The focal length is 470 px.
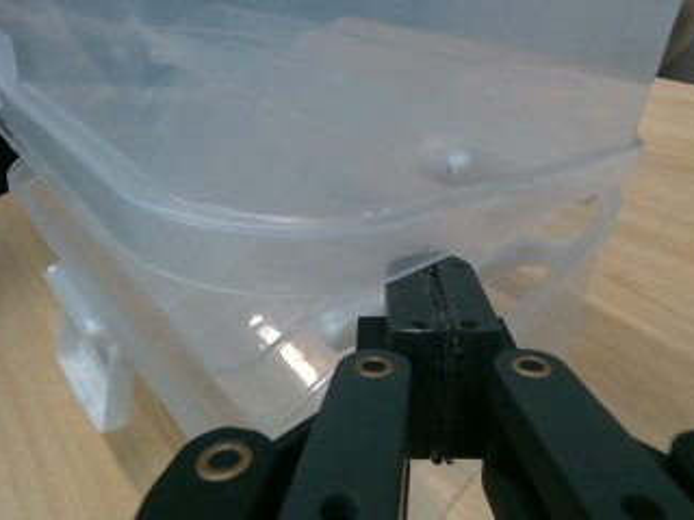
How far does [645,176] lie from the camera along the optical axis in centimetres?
32.4

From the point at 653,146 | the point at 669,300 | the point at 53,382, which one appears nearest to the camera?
the point at 669,300

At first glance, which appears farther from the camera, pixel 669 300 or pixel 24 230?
pixel 24 230

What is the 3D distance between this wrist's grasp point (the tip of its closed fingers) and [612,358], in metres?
0.181

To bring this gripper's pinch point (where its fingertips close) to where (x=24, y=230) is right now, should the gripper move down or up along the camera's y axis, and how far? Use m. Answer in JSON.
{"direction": "up", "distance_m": 0.034}

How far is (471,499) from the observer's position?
209mm

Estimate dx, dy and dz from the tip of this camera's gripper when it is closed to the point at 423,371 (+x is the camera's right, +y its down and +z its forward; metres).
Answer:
(-0.004, 0.014, -0.028)

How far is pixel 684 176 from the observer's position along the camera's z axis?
1.032ft

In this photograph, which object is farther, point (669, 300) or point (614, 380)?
point (669, 300)

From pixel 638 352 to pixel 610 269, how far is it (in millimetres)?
59

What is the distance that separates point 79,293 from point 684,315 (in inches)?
12.01

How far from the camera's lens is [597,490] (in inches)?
1.89

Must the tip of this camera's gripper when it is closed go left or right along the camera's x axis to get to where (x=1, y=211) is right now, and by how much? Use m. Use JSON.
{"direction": "left", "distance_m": 0.362}

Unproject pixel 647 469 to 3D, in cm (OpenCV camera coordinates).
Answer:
(3.4, 2.4, 5.1)

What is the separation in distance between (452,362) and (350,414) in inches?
1.01

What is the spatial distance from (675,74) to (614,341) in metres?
1.618

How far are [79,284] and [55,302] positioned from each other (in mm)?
184

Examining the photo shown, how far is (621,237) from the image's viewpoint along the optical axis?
0.291 m

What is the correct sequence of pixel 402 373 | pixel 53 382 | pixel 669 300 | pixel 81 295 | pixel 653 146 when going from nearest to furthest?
pixel 402 373, pixel 81 295, pixel 669 300, pixel 53 382, pixel 653 146

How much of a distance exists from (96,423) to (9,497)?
95mm

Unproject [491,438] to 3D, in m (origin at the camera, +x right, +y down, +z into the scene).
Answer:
(0.024, 0.030, 0.077)

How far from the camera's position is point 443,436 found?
0.083 meters

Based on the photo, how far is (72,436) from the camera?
0.285 metres

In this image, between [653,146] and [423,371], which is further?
[653,146]

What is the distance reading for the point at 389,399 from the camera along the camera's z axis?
0.219 ft

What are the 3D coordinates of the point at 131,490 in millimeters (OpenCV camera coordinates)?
(-111, 120, 253)

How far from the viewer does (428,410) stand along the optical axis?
0.084 m
